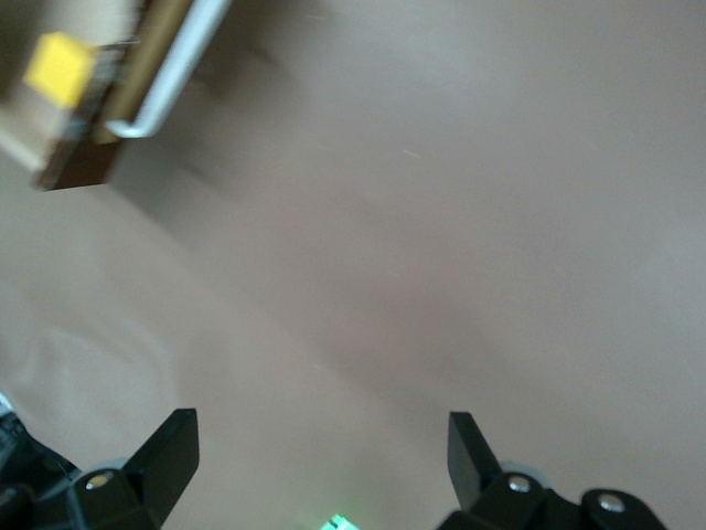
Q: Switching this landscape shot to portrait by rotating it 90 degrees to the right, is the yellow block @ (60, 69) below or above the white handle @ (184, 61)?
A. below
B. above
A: B. above
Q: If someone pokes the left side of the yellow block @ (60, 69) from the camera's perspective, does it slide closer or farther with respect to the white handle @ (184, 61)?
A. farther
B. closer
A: B. closer
